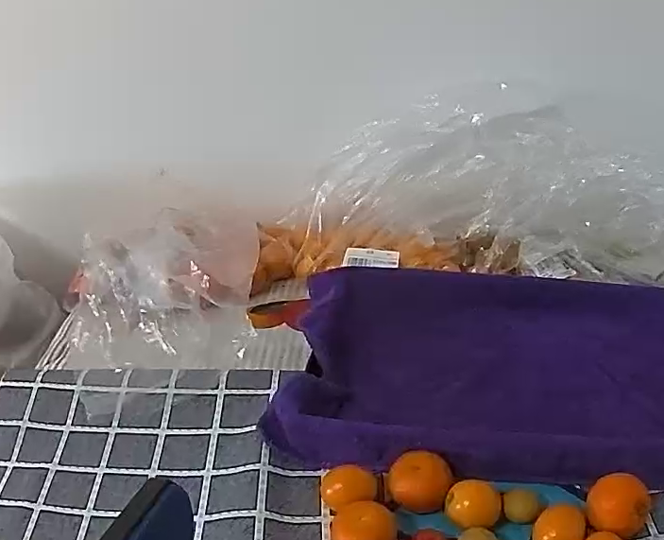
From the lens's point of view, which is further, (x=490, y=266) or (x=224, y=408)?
(x=490, y=266)

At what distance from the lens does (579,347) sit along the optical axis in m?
0.462

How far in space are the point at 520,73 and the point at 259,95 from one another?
27.8 cm

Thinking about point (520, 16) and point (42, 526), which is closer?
point (42, 526)

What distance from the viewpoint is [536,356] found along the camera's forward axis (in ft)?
1.505

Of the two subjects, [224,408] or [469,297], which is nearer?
[224,408]

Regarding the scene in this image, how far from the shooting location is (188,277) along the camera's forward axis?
0.515m

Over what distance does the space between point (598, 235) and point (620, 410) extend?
0.763ft

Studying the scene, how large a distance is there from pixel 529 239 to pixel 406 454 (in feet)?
0.935

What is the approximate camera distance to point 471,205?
591 mm

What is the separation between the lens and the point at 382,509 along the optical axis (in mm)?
317

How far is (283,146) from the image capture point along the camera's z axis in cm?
62.6

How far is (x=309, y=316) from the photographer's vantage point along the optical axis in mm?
475

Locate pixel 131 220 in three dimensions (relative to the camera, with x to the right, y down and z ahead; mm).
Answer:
(-199, -50, 552)

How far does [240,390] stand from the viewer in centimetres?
44.6

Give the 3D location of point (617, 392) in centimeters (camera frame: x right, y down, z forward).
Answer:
(22.1, 9.5, 40.8)

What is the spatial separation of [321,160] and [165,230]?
0.585ft

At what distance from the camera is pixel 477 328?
1.633 ft

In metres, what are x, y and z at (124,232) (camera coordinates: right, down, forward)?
(-0.203, -0.039, 0.540)

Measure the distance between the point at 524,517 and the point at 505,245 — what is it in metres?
0.300

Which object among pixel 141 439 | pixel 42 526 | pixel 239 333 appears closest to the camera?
pixel 42 526

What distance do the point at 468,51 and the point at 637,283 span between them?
29.5cm

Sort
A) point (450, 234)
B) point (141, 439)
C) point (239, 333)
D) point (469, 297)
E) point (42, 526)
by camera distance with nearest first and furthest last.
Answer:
point (42, 526)
point (141, 439)
point (239, 333)
point (469, 297)
point (450, 234)
